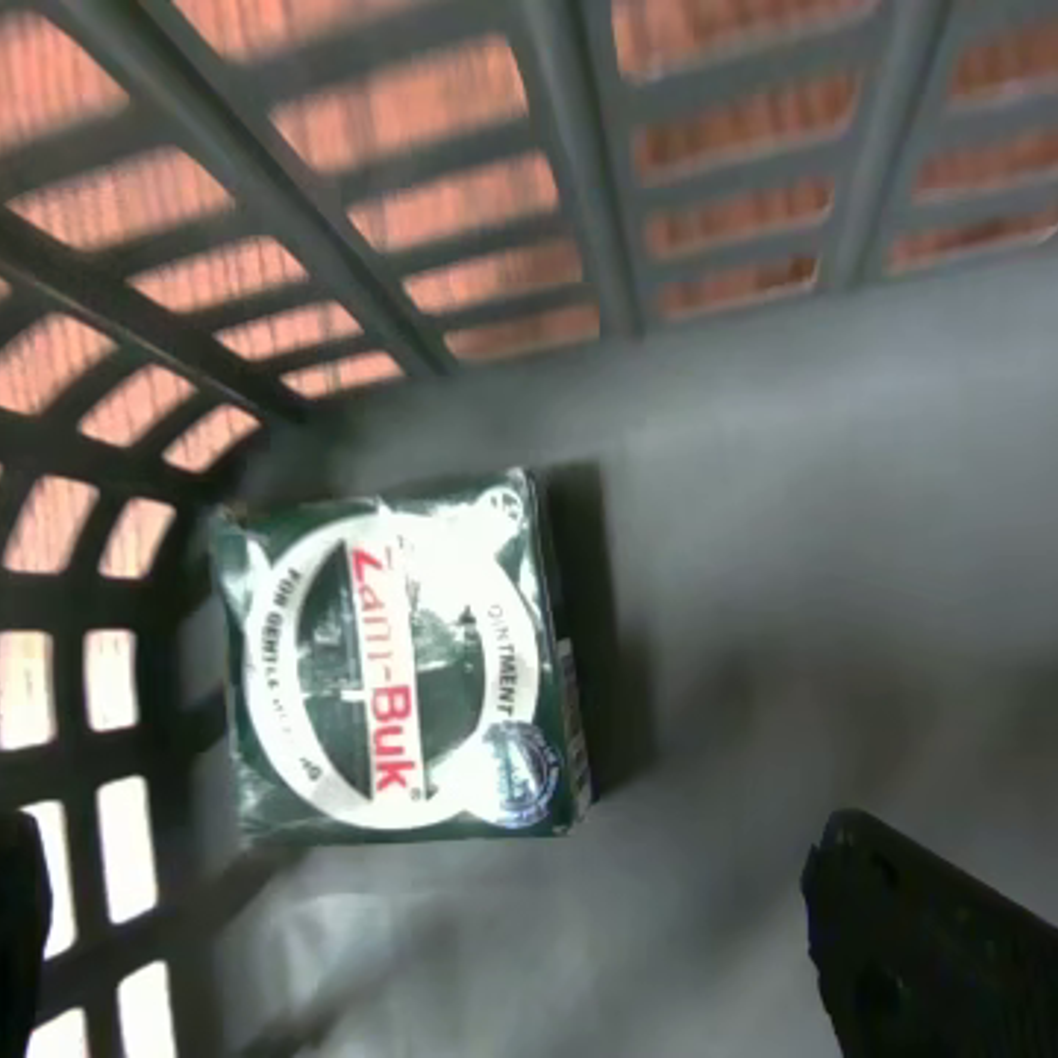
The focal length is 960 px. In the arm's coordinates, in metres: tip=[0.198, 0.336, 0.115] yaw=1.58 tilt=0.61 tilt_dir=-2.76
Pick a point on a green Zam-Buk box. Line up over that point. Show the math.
Green Zam-Buk box: pixel (401, 659)
Going straight down, the gripper lands at: (513, 772)
Offset right in the image ~ -0.021 m
Offset up in the image ~ 0.019 m
Image right, in the arm's axes = (cos(yaw), sin(yaw)) = (cos(1.58), sin(1.58)) = (-0.009, 1.000)
Image up, in the arm's axes = (-sin(yaw), cos(yaw)) = (-1.000, -0.009)
Move = offset right * image right + offset up * image up = -0.021 * (-0.009, 1.000) + 0.019 * (-1.000, -0.009) = (-0.019, -0.021) m
Goal = tip + move = (0.198, 0.336) + (-0.019, -0.021) = (0.179, 0.315) m
Length of the move = sqrt((-0.019)**2 + (-0.021)**2) = 0.028 m
Lined up to begin with (within 0.02 m)? 0.028 >= 0.02, so no
